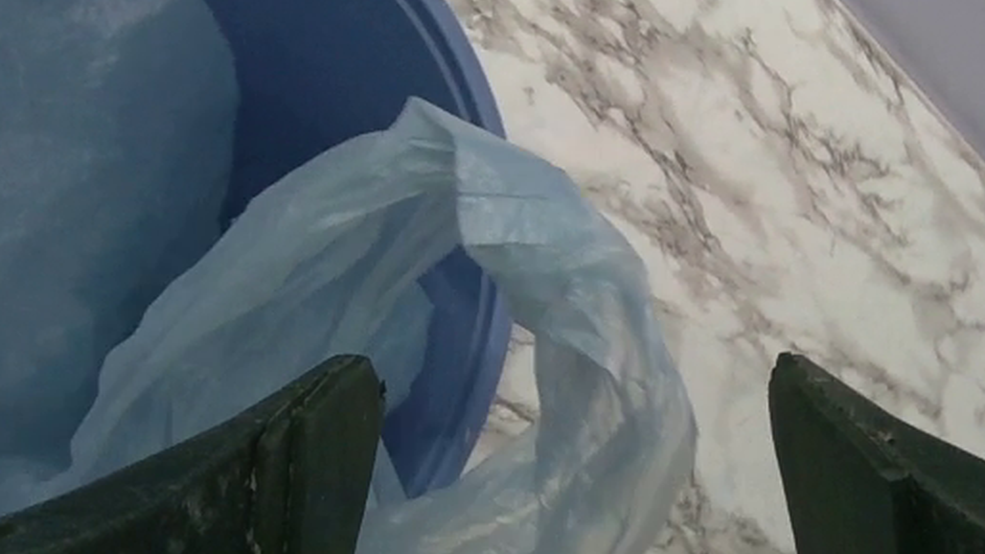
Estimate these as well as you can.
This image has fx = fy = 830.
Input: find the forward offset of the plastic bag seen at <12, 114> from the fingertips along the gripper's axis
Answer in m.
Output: It's 0.080m.
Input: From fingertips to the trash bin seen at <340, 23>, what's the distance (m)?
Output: The trash bin seen at <340, 23> is 0.165m away.
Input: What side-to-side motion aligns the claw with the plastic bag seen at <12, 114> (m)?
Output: 0.142m left, approximately.
